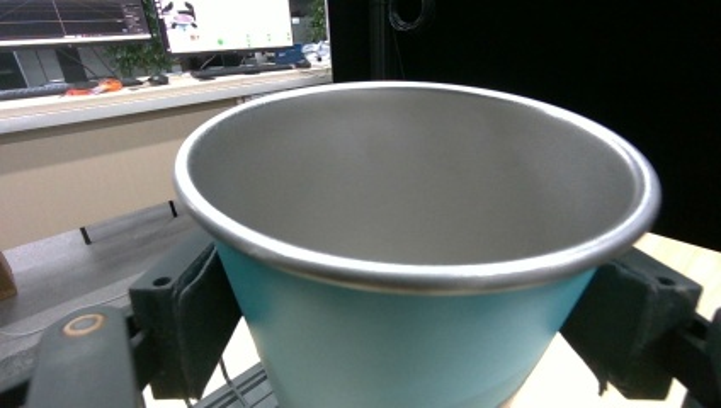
In this photo, of pixel column 16, row 208 and pixel column 558, row 354, the one closer to the camera is pixel column 558, row 354.
The distance between the lens and pixel column 572, row 179 is 8.5 cm.
The real-world distance between pixel column 596, row 41 and pixel column 0, row 128 is approximately 165.7 cm.
The depth of pixel column 596, row 41 is 91.4 cm.
In the depth comparison of pixel column 0, row 128 and pixel column 492, row 254, the closer one is pixel column 492, row 254.
The segment joining pixel column 492, row 254 and pixel column 572, row 179 has a length of 3.6 cm.
Pixel column 376, row 28 has a depth from the camera of 137.1 cm.
